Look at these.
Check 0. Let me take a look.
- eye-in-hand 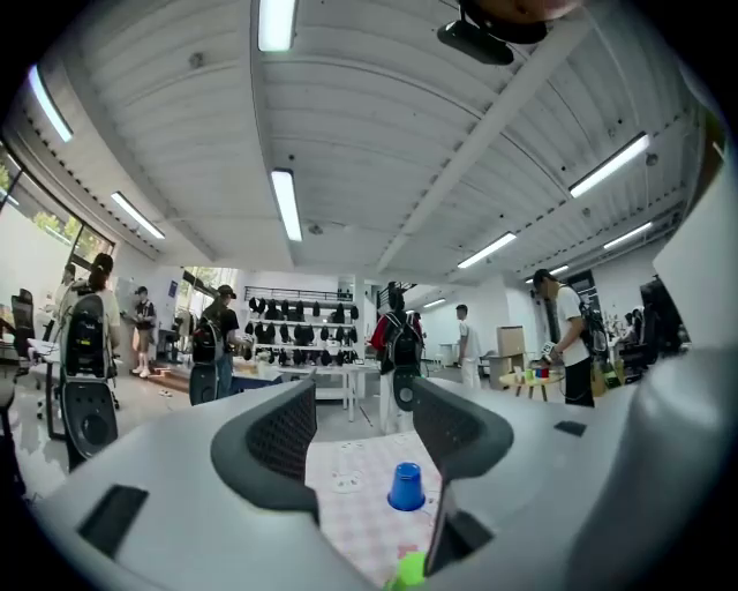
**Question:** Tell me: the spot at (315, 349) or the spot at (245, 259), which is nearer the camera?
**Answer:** The spot at (315, 349), by the look of it.

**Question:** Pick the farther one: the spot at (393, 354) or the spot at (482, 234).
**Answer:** The spot at (482, 234) is the more distant one.

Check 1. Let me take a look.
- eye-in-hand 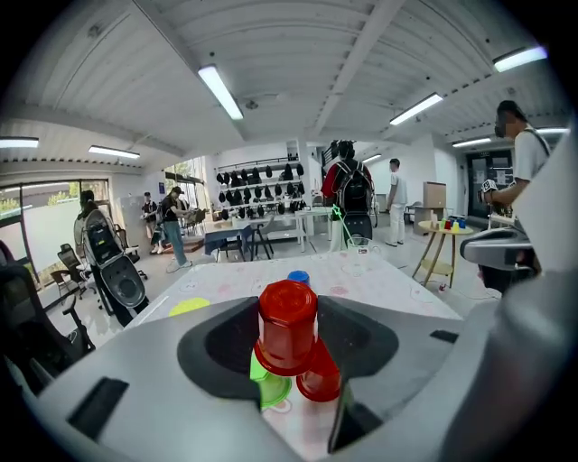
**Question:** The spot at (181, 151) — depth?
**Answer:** 2.99 meters or so.

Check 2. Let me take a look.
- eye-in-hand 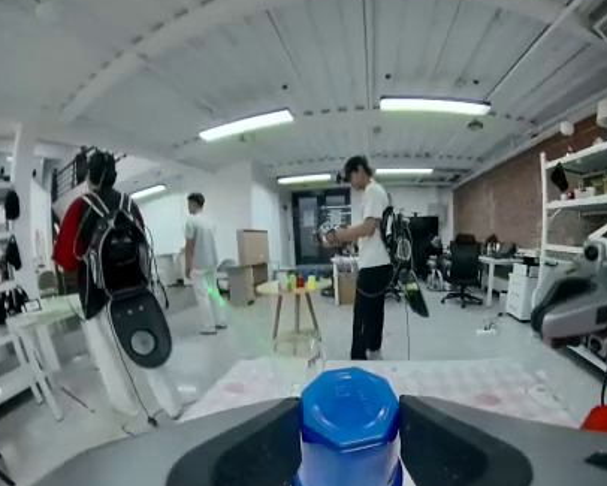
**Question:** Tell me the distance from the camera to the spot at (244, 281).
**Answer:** Maybe 4.02 meters.

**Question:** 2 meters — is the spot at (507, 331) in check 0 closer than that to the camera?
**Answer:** no

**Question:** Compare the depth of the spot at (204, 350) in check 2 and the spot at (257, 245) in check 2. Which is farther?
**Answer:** The spot at (257, 245) in check 2 is more distant.

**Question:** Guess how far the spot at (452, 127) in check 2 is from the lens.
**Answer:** I'd say 3.16 meters.

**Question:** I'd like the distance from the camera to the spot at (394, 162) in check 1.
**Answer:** The camera is 2.05 meters from the spot at (394, 162) in check 1.

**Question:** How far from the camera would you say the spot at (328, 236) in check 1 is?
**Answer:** I'd estimate 3.39 meters.

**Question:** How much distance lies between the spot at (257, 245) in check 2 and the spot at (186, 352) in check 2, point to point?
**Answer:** 2.36 meters or so.

